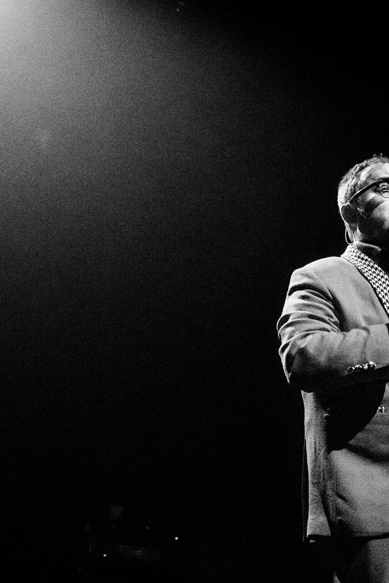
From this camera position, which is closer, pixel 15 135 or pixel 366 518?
pixel 366 518

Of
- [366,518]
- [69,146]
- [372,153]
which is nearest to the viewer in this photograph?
[366,518]

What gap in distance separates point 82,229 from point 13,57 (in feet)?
2.99

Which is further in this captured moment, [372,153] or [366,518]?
[372,153]

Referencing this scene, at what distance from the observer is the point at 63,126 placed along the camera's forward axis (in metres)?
4.63

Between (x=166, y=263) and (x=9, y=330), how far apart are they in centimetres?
99

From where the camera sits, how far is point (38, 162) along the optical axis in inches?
185

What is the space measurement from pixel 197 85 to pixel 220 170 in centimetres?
41

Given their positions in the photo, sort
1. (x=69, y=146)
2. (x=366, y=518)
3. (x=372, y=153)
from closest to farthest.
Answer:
(x=366, y=518)
(x=372, y=153)
(x=69, y=146)

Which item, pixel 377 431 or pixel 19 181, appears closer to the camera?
pixel 377 431

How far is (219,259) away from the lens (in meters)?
4.70

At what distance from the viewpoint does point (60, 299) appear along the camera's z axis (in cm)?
505

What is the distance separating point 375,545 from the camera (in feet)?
5.97

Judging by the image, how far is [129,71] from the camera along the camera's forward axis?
456cm

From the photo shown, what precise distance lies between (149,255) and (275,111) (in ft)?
3.38

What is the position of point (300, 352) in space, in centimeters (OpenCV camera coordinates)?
(23, 13, 199)

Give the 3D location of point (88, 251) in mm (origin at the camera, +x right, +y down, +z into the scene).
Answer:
(-558, -210, 4912)

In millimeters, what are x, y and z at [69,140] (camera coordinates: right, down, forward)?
(-620, -748, 4686)

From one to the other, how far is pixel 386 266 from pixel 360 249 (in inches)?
2.9

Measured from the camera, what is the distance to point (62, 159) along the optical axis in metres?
4.71

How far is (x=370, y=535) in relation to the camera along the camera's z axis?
1820mm

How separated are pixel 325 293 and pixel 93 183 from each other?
9.15ft

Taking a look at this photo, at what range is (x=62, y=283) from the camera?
5008 mm
